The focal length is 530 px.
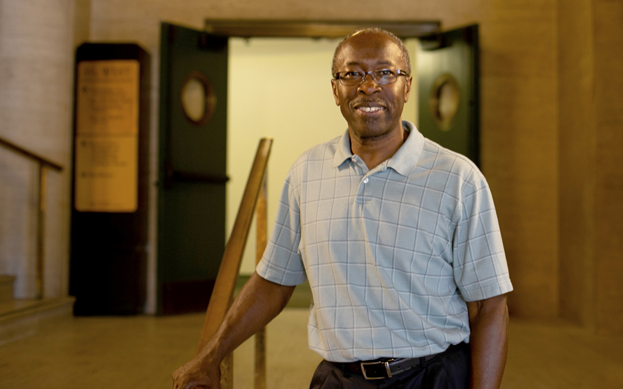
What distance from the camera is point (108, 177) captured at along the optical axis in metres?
4.35

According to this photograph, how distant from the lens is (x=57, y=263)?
13.6 ft

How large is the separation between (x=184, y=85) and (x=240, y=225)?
298 centimetres

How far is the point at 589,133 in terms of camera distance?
12.3 ft

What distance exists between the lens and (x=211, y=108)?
4516 mm

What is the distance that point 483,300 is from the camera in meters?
1.12

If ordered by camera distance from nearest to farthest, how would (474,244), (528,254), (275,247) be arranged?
(474,244) < (275,247) < (528,254)

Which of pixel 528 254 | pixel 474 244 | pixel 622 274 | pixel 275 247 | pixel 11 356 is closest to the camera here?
pixel 474 244

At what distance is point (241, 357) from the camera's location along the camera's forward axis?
299 cm

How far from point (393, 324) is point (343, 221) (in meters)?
0.25

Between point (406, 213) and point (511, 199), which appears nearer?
point (406, 213)

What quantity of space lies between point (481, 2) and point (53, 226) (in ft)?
12.9

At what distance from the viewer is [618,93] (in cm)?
367

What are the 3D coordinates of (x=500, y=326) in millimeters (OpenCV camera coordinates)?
(392, 274, 1097)

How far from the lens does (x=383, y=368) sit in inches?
44.2

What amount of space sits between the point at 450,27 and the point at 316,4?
116cm

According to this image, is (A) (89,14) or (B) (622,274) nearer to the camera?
(B) (622,274)

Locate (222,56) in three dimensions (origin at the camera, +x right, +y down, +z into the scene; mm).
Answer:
(-767, -1199, 4582)

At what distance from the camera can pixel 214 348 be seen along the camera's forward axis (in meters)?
1.20

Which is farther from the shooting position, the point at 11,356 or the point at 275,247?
the point at 11,356

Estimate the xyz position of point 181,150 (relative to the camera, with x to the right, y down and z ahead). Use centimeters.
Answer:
(-105, -36, 429)

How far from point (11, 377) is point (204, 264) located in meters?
1.98

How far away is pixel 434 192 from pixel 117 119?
3.79 metres
